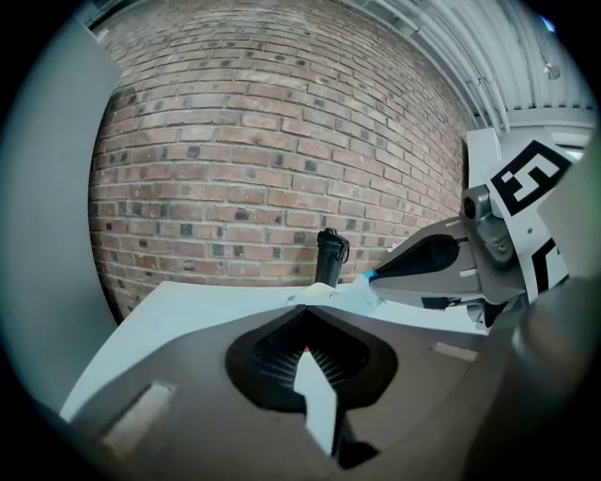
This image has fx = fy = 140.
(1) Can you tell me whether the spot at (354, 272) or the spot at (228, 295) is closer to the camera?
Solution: The spot at (228, 295) is the nearer one.
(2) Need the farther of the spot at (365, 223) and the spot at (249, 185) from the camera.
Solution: The spot at (365, 223), I'd say.
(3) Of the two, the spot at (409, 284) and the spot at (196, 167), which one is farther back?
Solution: Probably the spot at (196, 167).
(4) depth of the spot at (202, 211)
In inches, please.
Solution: Depth: 14.1 inches.
